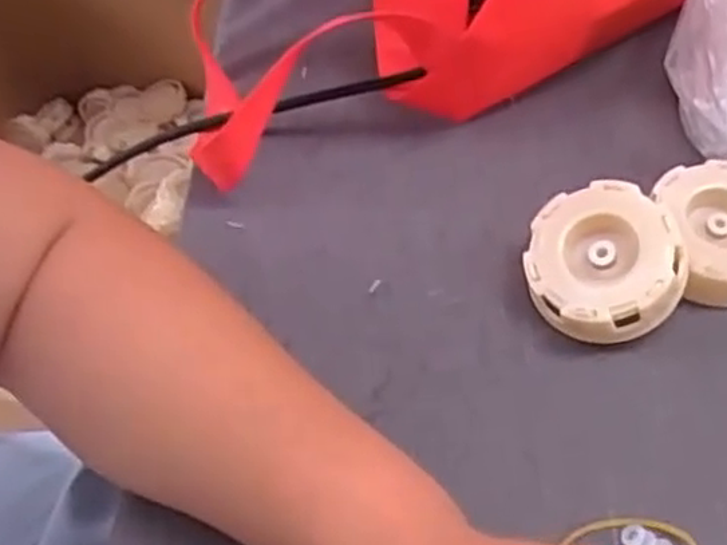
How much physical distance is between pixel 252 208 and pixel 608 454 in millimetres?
192

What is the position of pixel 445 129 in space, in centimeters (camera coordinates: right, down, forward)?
(4.0, -7.1, 43.7)

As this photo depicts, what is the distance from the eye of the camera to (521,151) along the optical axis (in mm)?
427

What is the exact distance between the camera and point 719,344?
365 millimetres

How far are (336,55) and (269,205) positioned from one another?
10.6 centimetres

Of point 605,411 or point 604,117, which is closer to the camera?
point 605,411

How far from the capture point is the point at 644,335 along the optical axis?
0.363 metres

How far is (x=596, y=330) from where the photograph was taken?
358 mm

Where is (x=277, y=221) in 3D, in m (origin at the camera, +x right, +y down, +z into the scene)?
(-0.038, -0.023, 0.411)

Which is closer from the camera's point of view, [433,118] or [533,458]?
[533,458]

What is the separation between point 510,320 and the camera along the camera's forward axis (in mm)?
378

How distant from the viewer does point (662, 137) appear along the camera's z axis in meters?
0.422

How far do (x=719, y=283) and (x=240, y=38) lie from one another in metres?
0.279

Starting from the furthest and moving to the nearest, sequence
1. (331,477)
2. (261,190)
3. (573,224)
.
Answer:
(261,190), (573,224), (331,477)

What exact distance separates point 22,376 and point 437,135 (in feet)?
0.697

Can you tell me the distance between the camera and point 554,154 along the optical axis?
42.2 cm

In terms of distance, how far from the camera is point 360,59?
468 mm

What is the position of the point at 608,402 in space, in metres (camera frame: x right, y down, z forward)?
(0.100, 0.053, 0.356)

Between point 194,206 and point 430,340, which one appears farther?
point 194,206

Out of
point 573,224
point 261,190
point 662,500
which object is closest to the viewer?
point 662,500

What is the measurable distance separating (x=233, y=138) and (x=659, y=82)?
20.8 cm

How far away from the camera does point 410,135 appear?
43.8 cm

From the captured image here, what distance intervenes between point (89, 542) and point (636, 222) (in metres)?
0.280
